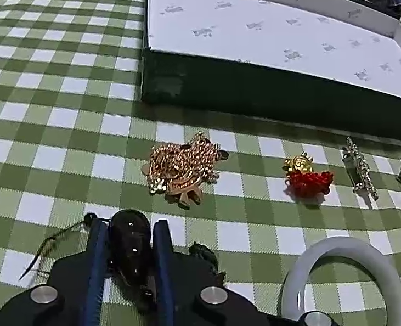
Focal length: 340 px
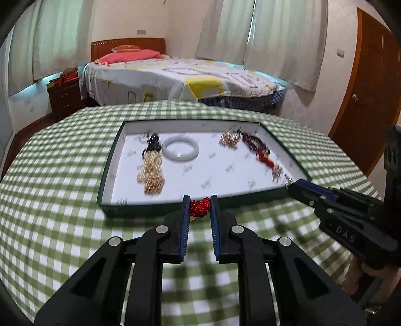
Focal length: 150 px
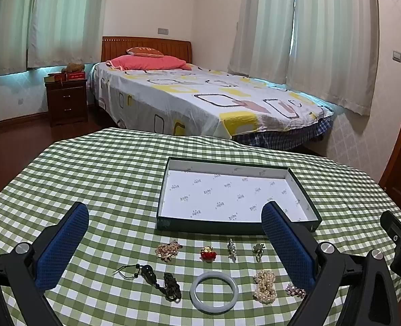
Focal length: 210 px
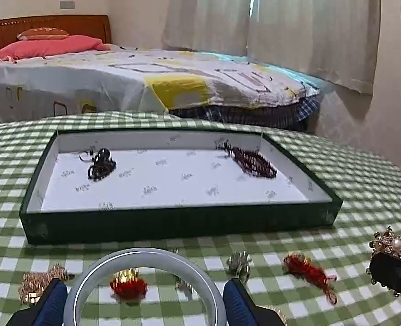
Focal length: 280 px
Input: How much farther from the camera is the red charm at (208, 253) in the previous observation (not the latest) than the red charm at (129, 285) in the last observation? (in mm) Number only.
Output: 136
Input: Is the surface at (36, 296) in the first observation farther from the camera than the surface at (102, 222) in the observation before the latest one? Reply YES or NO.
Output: NO
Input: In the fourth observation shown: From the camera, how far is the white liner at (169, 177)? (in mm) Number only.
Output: 348
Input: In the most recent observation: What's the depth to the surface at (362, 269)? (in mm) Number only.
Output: 243
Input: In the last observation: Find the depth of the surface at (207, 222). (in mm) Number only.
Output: 245
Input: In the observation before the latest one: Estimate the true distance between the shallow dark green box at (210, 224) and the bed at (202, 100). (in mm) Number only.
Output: 709
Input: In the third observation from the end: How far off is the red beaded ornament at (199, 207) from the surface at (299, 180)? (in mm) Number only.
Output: 127
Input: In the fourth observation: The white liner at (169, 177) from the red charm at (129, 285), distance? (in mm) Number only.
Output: 186
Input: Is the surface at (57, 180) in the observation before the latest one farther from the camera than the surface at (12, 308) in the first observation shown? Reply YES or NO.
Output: YES
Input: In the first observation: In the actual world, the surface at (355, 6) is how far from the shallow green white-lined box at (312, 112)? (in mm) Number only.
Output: 254
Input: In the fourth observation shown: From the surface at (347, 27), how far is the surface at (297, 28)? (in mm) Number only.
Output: 340
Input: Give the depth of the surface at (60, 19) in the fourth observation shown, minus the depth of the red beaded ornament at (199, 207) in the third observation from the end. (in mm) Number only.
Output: 2112
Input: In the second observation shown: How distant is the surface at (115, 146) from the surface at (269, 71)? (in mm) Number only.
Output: 1752
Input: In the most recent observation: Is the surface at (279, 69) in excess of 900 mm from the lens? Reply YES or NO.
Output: YES
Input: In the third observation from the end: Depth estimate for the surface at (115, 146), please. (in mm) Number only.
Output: 235
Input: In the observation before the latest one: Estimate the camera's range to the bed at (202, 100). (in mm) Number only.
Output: 939
